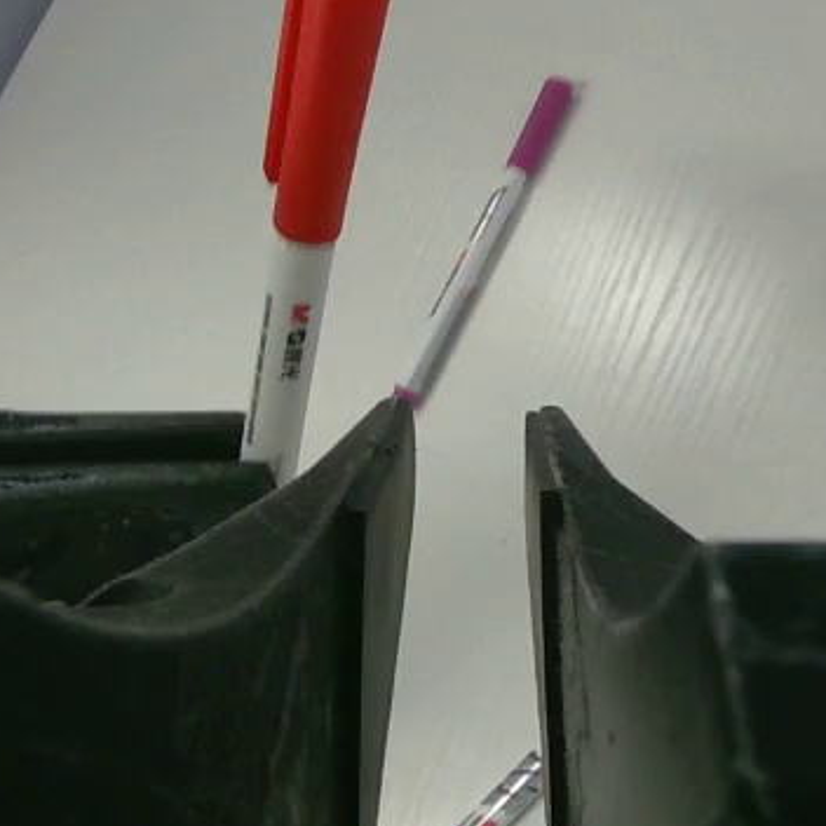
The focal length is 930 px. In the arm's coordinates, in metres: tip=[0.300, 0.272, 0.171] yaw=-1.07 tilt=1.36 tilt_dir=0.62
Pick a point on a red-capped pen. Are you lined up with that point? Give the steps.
Red-capped pen: pixel (301, 273)
Going straight down, the gripper lands at: (769, 566)
Gap right in the image ~ -0.017 m
Gap up in the image ~ 0.019 m
Image right, in the arm's axes = (cos(yaw), sin(yaw)) = (cos(-1.07), sin(-1.07)) = (0.480, -0.877)
Image up, in the arm's axes = (-sin(yaw), cos(yaw)) = (0.877, 0.480)
Move = gap right * image right + gap up * image up = -0.017 * (0.480, -0.877) + 0.019 * (0.877, 0.480) = (0.009, 0.024) m
Goal = tip + move = (0.300, 0.272) + (0.009, 0.024) = (0.309, 0.296) m
Length of the move = sqrt(0.009**2 + 0.024**2) = 0.026 m
Lined up (within 0.02 m)? 0.026 >= 0.02, so no
